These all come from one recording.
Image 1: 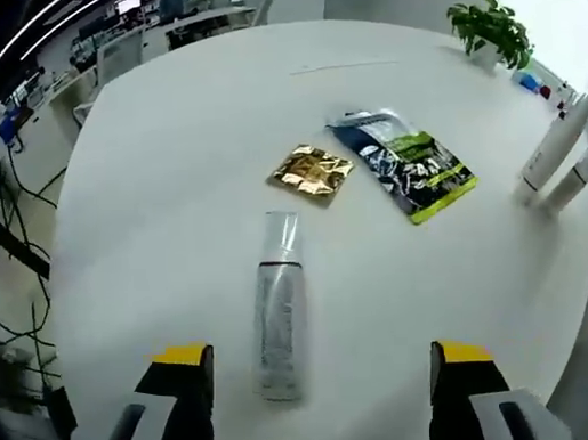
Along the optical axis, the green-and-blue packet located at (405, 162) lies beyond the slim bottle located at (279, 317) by 0.100 metres.
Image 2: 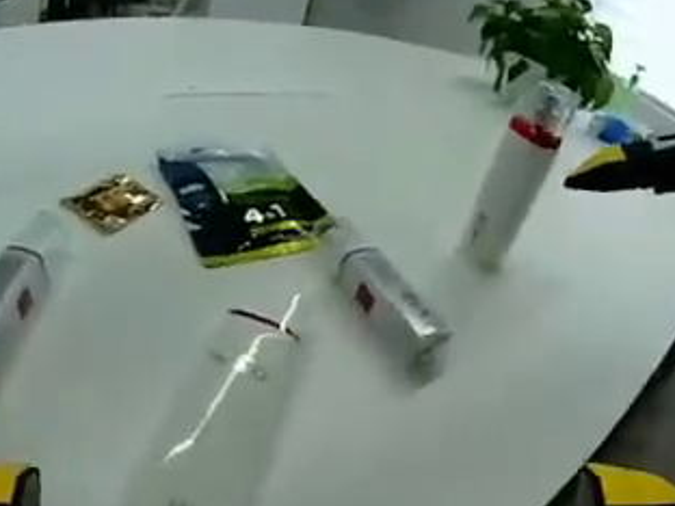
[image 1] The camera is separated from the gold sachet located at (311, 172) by 0.227 metres.
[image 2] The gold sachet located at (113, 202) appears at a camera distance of 0.330 metres.
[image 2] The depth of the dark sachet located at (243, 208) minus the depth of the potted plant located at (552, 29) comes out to -0.522 metres.
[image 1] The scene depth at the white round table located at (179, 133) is 0.285 metres.
